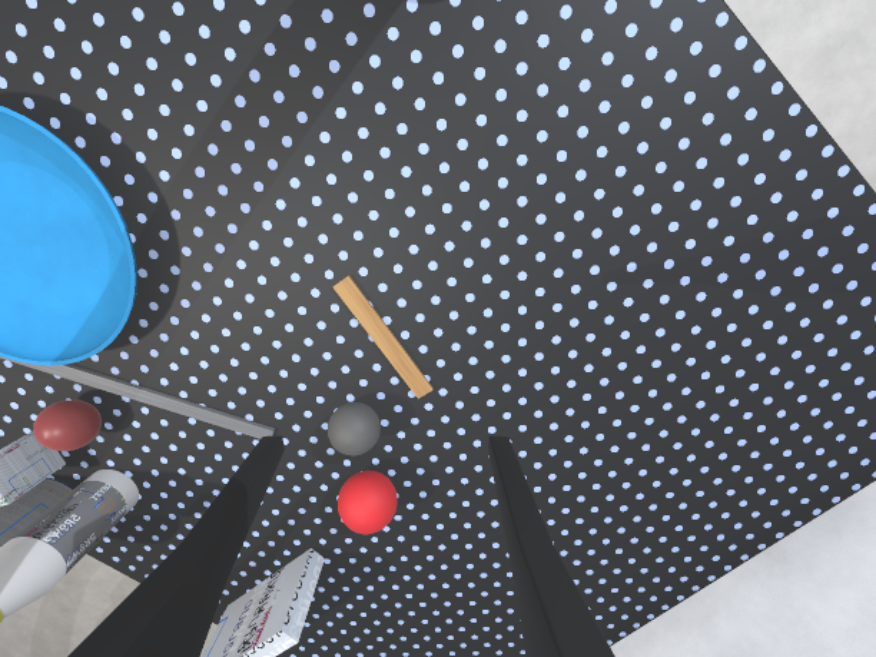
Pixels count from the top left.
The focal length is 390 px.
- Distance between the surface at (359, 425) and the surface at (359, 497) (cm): 6.0 centimeters
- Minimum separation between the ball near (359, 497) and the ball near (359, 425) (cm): 2.3 centimeters
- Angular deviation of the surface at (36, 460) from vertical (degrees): 0°
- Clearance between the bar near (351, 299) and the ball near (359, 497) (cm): 7.1 centimeters
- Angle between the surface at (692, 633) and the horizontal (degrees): 90°
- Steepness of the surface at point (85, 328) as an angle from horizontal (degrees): 26°
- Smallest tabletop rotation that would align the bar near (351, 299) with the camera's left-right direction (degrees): 56°
